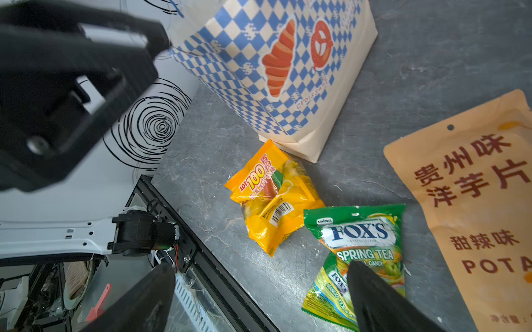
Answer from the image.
Q1. To bring the green pack @ (357, 252) within the gripper's grasp, should the gripper travel toward the camera image's right side?
A1. yes

Q2. Drawing a vertical divider line midway between the orange-tan pouch @ (474, 201) and the green pack @ (357, 252), which side of it is the green pack @ (357, 252) on, right or left?
A2. left

